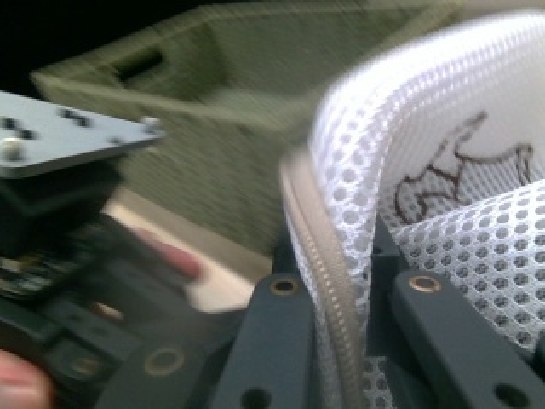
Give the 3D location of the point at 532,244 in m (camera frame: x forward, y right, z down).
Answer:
(0.089, 0.066, 0.010)

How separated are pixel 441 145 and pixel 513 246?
43 mm

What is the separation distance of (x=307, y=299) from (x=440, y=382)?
0.083 feet

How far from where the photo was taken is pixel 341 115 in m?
0.088

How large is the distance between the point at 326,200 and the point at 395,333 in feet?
0.102

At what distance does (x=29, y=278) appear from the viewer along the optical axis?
13.6cm

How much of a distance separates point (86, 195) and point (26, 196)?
18 millimetres

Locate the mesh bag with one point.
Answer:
[341,256]

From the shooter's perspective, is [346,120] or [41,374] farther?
[41,374]

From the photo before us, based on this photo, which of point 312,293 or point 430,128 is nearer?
point 312,293

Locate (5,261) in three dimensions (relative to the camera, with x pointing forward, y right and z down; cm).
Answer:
(13.5, -9.2, 2.0)

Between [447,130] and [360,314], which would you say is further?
[447,130]

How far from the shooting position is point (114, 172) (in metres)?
0.142

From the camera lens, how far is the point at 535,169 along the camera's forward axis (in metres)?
0.155

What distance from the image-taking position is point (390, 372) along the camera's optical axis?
6.8 cm

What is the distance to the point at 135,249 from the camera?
0.169 m

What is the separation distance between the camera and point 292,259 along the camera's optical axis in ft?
0.263

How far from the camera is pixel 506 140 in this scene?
0.139 metres
